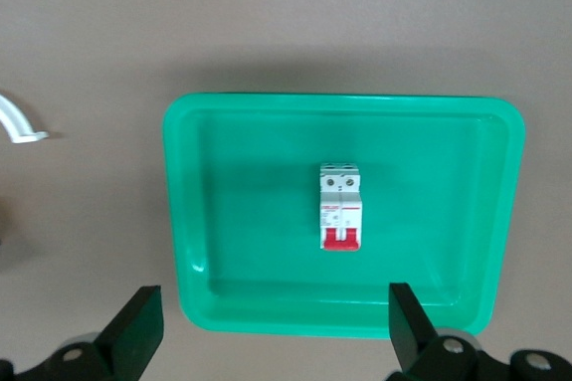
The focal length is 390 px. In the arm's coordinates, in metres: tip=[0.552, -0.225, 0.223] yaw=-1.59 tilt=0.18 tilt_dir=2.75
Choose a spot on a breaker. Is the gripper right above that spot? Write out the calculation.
Breaker: pixel (340, 206)
Spot straight below the gripper: (302, 147)
Offset right in the image ≈ 0.036 m
Offset up in the image ≈ -0.035 m
Image right, in the arm's axes = (cos(yaw), sin(yaw)) = (cos(-1.59), sin(-1.59)) = (-0.019, -1.000)
Image up, in the arm's axes = (-sin(yaw), cos(yaw)) = (1.000, -0.019)
Move = offset right × image right + offset up × image up = 0.036 × (-0.019, -1.000) + (-0.035) × (1.000, -0.019) = (-0.036, -0.035) m
New position = tip + move = (0.552, -0.225) + (-0.036, -0.035) = (0.516, -0.260) m
Distance to move = √((-0.036)² + (-0.035)²) = 0.050 m
Lined up (within 0.02 m)? 0.050 ≥ 0.02, so no
